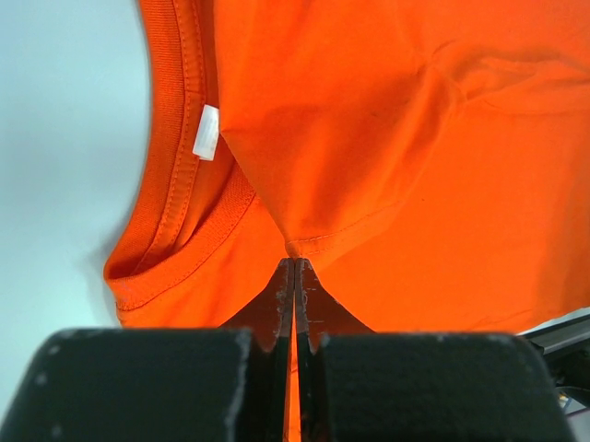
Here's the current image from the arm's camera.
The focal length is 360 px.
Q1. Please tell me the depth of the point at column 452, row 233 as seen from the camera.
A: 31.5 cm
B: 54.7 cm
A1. A

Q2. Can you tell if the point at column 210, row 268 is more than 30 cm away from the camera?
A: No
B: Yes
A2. A

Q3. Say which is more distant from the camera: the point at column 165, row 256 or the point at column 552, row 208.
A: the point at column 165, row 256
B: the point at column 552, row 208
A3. B

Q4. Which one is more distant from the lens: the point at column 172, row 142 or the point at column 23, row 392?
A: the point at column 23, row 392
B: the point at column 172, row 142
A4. B

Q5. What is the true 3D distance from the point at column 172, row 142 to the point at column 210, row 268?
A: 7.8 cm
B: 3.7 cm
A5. A

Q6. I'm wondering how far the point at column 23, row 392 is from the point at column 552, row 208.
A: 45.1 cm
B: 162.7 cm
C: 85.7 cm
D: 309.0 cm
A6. A

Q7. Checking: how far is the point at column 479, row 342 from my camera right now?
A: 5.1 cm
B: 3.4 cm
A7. B

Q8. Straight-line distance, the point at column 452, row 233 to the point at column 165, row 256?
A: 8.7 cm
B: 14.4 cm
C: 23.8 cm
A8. C

